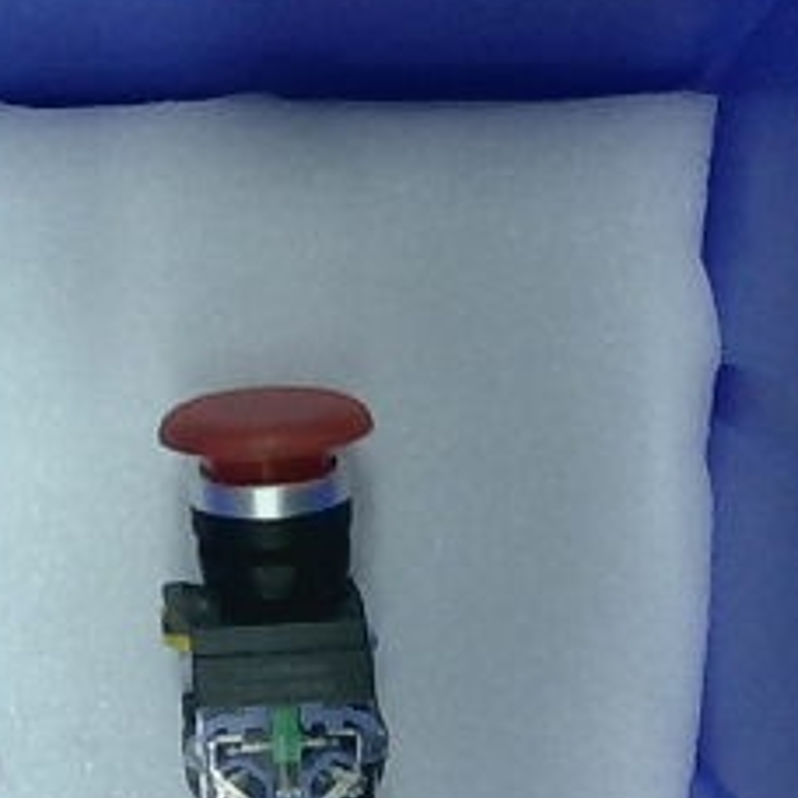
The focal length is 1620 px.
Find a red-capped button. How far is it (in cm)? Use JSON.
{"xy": [260, 435], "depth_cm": 27.8}
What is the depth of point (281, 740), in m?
0.291
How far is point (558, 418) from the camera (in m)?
0.311
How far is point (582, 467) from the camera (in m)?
0.312
